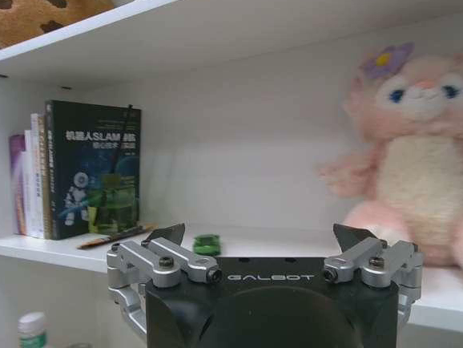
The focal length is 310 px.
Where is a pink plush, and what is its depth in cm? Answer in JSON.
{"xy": [427, 111], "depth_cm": 35.5}
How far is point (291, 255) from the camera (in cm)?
42.5
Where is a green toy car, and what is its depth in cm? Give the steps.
Position in the image: (206, 245)
Edge pixels: (193, 244), (219, 244)
Size in the image = 219 − 193 = 26 px
True size ≈ 3.7 cm
Depth = focal length × true size ÷ size in the image = 310 × 3.7 ÷ 26 = 44.1 cm
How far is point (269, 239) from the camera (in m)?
0.506
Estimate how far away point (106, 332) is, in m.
0.790
